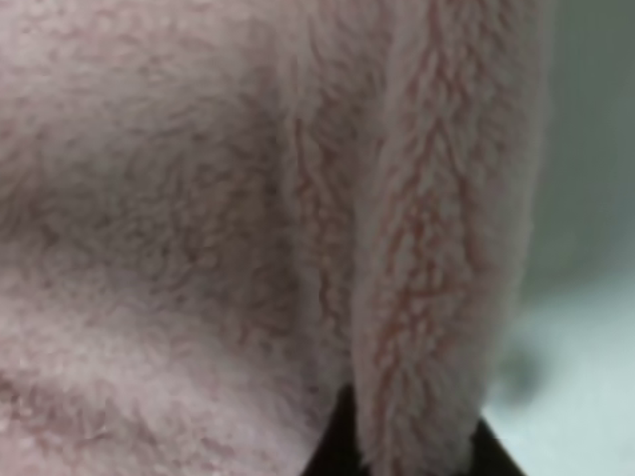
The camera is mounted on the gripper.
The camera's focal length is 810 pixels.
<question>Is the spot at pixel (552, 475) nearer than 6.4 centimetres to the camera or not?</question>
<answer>no</answer>
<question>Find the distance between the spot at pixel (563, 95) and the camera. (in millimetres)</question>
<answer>123 millimetres</answer>
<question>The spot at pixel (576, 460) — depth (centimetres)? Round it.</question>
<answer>14 centimetres</answer>
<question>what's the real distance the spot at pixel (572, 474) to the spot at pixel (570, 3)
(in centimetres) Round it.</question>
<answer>8 centimetres</answer>
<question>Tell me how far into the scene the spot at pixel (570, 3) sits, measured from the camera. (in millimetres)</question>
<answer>119 millimetres</answer>
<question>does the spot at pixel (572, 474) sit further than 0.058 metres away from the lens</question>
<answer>yes</answer>
